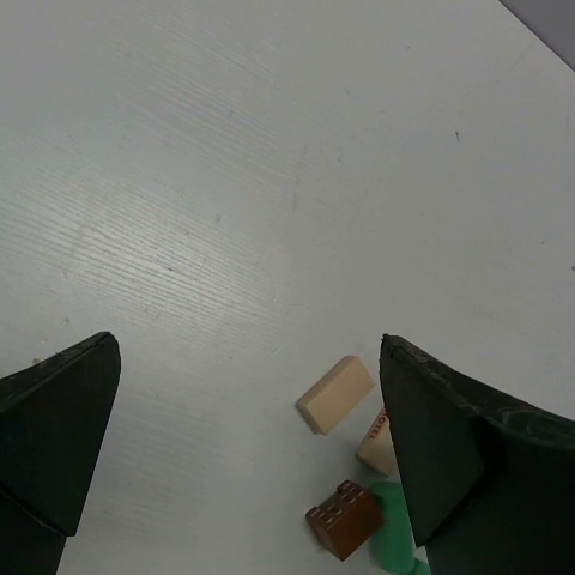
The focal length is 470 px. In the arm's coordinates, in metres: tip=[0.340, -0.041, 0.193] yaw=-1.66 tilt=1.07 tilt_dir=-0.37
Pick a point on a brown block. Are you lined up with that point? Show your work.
Brown block: pixel (338, 392)
Spot straight below the gripper: (133, 346)
Error right in the image ≈ 0.151 m
Error up in the image ≈ -0.034 m
Image right, in the arm's axes = (cos(yaw), sin(yaw)) = (cos(-1.66), sin(-1.66)) = (-0.089, -0.996)
Image up, in the arm's axes = (-sin(yaw), cos(yaw)) = (0.996, -0.089)
Move = error right · image right + error up · image up = 0.151 · (-0.089, -0.996) + (-0.034) · (0.996, -0.089) = (-0.047, -0.147) m
Target = tip + move = (0.340, -0.041) + (-0.047, -0.147) = (0.293, -0.188) m
Length of the move = √((-0.047)² + (-0.147)²) = 0.154 m
Lined up (within 0.02 m)? 0.154 ≥ 0.02, so no
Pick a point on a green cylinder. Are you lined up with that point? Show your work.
Green cylinder: pixel (391, 544)
Spot straight below the gripper: (133, 346)
Error right in the image ≈ 0.195 m
Error up in the image ≈ -0.151 m
Image right, in the arm's axes = (cos(yaw), sin(yaw)) = (cos(-1.66), sin(-1.66)) = (-0.089, -0.996)
Image up, in the arm's axes = (-sin(yaw), cos(yaw)) = (0.996, -0.089)
Move = error right · image right + error up · image up = 0.195 · (-0.089, -0.996) + (-0.151) · (0.996, -0.089) = (-0.168, -0.181) m
Target = tip + move = (0.340, -0.041) + (-0.168, -0.181) = (0.172, -0.222) m
Length of the move = √((-0.168)² + (-0.181)²) = 0.247 m
Lined up (within 0.02 m)? 0.247 ≥ 0.02, so no
